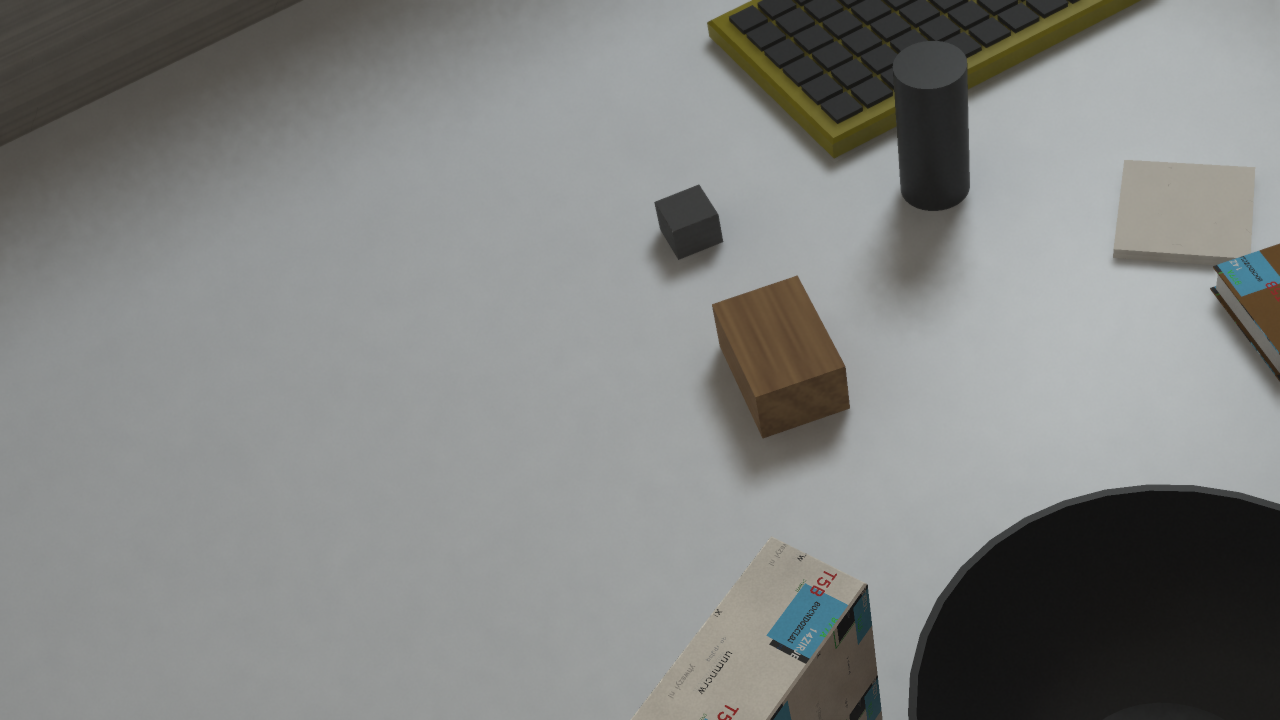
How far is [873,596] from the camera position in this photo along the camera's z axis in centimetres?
73.5

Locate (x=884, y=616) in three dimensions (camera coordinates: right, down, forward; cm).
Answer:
(10.3, 10.8, 72.8)

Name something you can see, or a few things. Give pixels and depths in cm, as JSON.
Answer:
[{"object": "tile", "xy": [1184, 212], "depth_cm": 84.0}]

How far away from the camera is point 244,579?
794 millimetres

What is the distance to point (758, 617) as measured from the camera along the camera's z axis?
1.806 feet

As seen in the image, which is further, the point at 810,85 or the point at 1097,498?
the point at 810,85

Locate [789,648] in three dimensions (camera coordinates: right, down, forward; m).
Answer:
(0.047, 0.090, 0.541)

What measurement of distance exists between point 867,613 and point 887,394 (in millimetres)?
253

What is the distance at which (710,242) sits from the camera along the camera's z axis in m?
0.882

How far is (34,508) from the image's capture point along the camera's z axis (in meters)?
0.843

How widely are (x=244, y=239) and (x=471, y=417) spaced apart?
0.646 ft

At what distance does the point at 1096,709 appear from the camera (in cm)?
67.9

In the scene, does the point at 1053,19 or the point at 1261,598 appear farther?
the point at 1053,19

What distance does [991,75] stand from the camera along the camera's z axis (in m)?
0.930

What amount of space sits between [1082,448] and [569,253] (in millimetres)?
283

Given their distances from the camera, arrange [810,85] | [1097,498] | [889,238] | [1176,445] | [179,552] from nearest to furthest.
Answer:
[1097,498], [1176,445], [179,552], [889,238], [810,85]

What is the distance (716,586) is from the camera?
751 mm
